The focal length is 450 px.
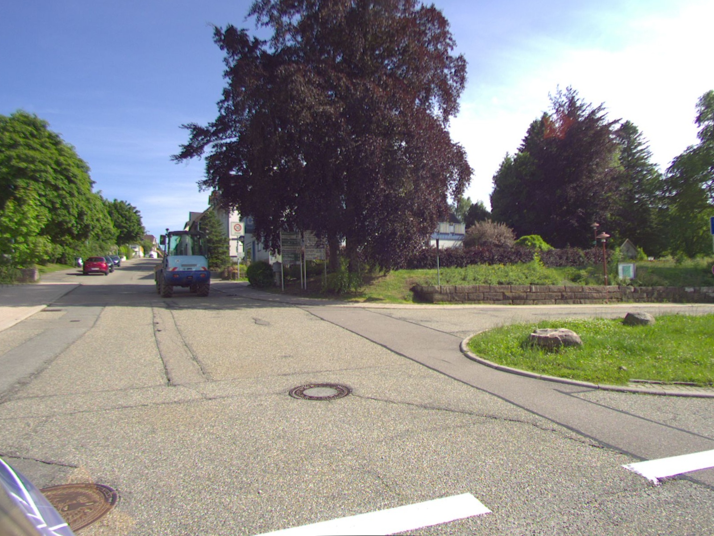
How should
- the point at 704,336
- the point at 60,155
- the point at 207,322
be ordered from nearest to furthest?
the point at 704,336 → the point at 207,322 → the point at 60,155

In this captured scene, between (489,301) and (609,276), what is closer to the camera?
(489,301)

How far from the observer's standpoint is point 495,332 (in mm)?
8845

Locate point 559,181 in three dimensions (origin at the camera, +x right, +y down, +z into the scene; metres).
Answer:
(27.56, -11.45, 59.46)

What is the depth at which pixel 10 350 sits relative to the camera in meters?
7.62

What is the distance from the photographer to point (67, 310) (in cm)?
1288

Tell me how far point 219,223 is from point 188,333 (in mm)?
40906

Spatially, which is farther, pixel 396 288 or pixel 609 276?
pixel 609 276

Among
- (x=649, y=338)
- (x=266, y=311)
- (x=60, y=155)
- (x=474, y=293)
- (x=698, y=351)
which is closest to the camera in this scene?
(x=698, y=351)

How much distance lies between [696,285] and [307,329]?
26.0m

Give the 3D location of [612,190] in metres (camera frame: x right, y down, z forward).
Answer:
(34.29, -10.16, 58.25)

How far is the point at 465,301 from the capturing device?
1859cm

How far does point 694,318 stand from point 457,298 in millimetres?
8983

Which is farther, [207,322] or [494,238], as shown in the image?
[494,238]

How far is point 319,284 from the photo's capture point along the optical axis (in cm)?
2069

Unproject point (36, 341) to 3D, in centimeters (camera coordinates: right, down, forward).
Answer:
(-571, 127, 818)

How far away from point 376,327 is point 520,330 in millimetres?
3179

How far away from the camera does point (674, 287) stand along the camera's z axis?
24807mm

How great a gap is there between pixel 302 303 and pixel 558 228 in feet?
170

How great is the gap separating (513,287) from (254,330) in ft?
44.9

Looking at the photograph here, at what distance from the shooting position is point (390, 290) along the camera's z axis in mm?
19769

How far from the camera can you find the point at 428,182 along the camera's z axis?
16467 mm

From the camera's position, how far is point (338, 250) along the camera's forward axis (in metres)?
23.5
